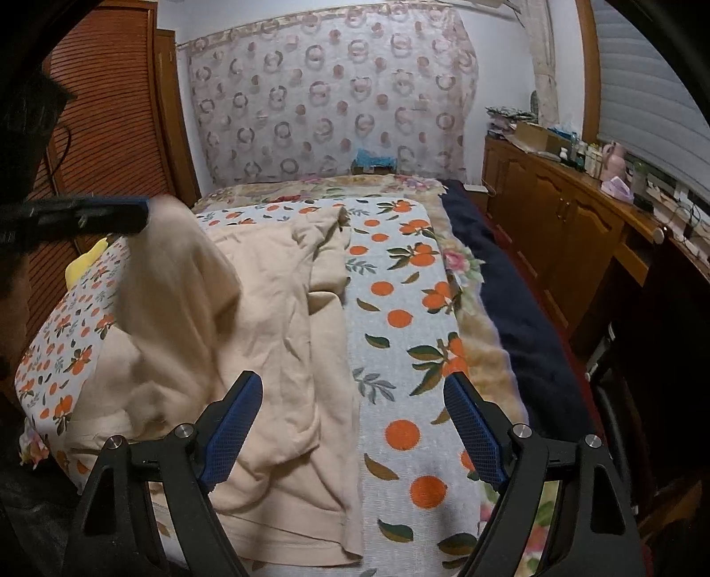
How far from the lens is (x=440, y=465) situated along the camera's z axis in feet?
0.470

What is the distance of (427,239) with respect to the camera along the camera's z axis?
1.047 feet

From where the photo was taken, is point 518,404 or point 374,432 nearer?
point 374,432

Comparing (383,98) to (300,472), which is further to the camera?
(383,98)

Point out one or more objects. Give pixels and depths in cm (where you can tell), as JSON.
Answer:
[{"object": "peach garment", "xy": [275, 337], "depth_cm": 20.3}, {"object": "patterned curtain", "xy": [333, 98], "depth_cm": 161.6}, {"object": "slatted wooden door", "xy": [111, 102]}, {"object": "bed", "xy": [399, 320], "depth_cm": 22.9}, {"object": "orange-print sheet", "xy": [399, 355], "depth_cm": 20.5}, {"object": "dark blue cover", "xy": [510, 311], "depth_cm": 59.6}]

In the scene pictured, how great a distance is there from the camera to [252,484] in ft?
0.414

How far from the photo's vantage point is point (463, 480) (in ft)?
0.439

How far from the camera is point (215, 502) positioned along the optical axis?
11.4cm

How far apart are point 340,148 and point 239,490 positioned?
2183mm

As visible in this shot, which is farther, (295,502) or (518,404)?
(518,404)

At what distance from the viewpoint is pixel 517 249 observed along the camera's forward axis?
1503mm

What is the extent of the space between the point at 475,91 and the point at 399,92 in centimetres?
58.6

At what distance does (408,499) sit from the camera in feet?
0.425

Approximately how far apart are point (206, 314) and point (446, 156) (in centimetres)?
214.9

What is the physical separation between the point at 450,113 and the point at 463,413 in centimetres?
217.8

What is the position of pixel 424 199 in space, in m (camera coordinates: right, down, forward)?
(0.308, -0.452, 1.112)

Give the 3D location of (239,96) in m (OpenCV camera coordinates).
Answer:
(-0.899, -1.630, 1.566)

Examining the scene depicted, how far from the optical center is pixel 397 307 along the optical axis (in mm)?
240
